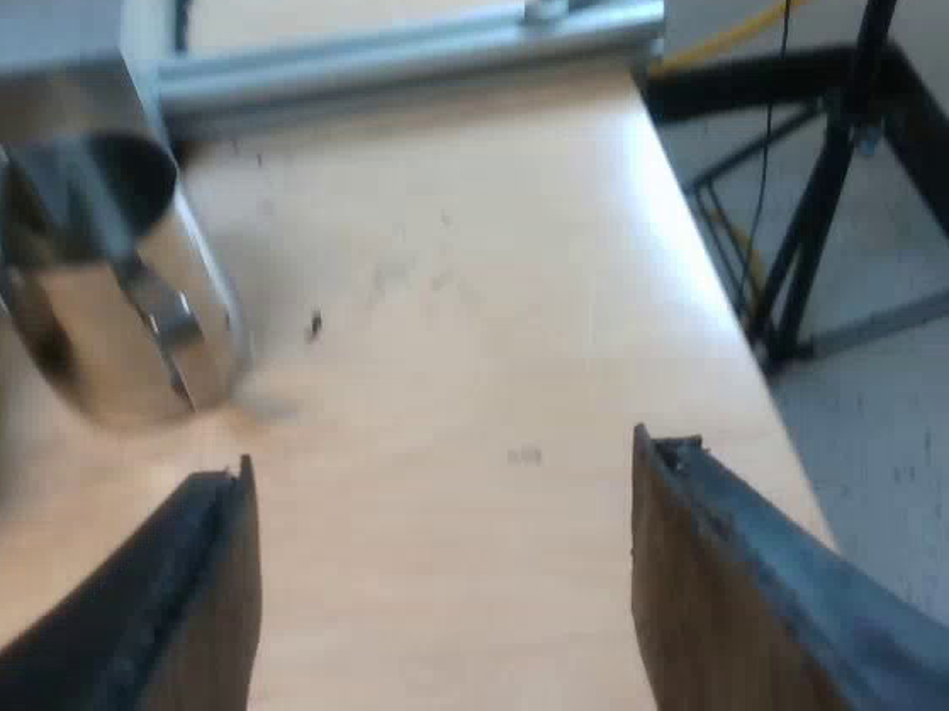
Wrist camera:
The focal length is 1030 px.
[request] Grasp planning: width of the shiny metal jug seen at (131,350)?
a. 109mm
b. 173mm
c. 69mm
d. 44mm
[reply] c
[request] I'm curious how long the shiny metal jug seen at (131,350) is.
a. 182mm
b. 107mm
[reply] b
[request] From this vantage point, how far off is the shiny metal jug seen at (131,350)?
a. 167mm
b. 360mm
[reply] b
